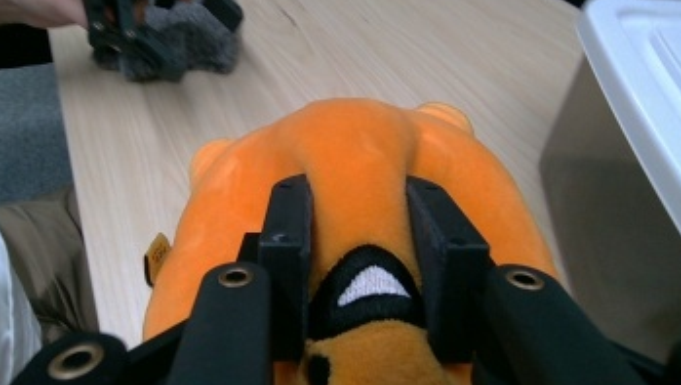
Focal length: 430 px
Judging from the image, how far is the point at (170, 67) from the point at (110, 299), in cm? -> Around 17.7 centimetres.
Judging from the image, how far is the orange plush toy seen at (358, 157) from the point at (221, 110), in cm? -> Around 32.0 centimetres.
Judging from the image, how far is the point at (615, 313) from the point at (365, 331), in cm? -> Around 23.2 centimetres.
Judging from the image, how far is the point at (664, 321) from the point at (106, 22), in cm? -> Around 39.5 centimetres.
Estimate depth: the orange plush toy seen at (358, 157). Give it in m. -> Around 0.103 metres.
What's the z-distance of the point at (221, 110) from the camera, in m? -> Around 0.392 metres.
